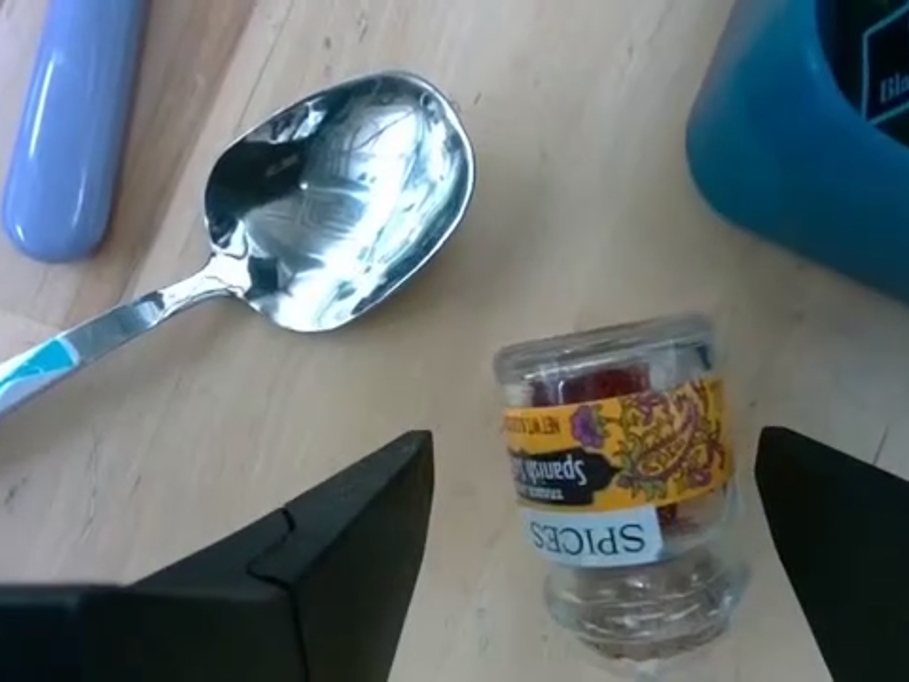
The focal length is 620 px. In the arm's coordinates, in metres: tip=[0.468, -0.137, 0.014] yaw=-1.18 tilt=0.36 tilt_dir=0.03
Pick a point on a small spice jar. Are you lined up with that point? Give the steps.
Small spice jar: at (614, 423)
Spot straight below the gripper: (598, 453)
Error right in the picture ≈ 0.001 m
Error up in the picture ≈ 0.007 m
Picture right, in the arm's axes = (cos(yaw), sin(yaw)) = (cos(-1.18), sin(-1.18)) = (0.381, -0.925)
Picture up, in the arm's axes = (-sin(yaw), cos(yaw)) = (0.925, 0.381)
Move = error right × picture right + error up × picture up = 0.001 × (0.381, -0.925) + 0.007 × (0.925, 0.381) = (0.007, 0.002) m
New position = tip + move = (0.468, -0.137) + (0.007, 0.002) = (0.475, -0.135) m
Distance to move = √(0.007² + 0.002²) = 0.007 m
Lined up (within 0.02 m)? 0.007 < 0.02, so yes
